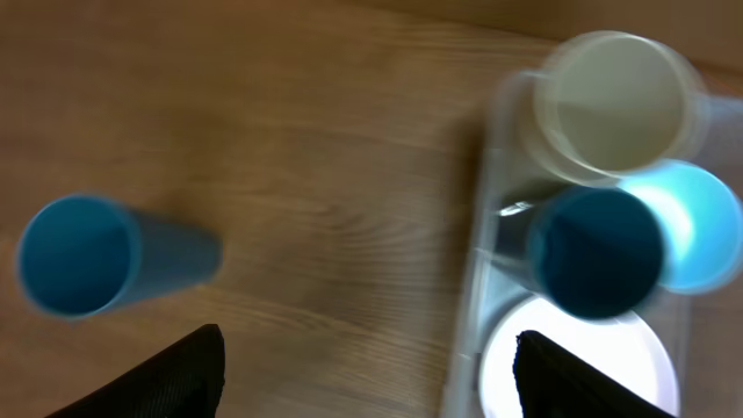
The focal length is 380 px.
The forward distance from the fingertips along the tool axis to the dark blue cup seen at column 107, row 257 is 8.3 inches.
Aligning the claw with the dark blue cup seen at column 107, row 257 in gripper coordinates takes 9.4 inches to the left and 4.5 inches down.
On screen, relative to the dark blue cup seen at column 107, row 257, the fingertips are lower.
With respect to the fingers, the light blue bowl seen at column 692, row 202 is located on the right.
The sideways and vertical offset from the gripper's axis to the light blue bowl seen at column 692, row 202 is 12.7 inches to the right and 3.4 inches down.
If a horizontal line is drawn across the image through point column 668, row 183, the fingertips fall below it.
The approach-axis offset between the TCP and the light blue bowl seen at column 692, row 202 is 10.7 inches.
